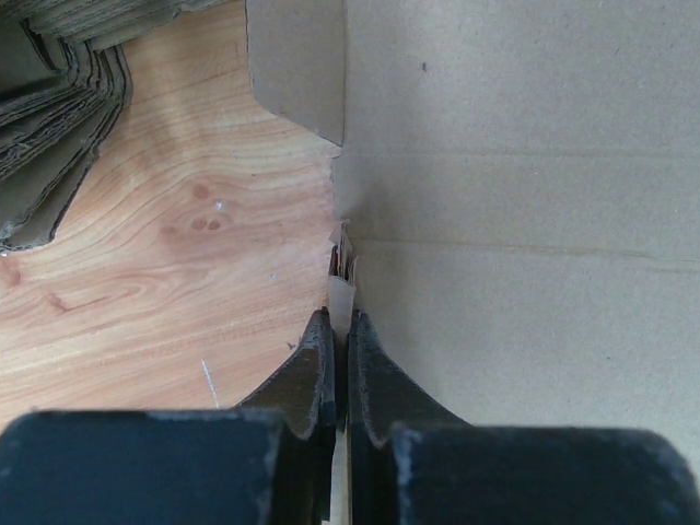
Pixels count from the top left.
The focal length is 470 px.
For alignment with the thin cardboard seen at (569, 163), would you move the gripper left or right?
Right.
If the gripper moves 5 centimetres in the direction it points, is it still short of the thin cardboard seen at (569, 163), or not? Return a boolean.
False
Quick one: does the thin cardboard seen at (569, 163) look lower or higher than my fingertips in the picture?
Higher.
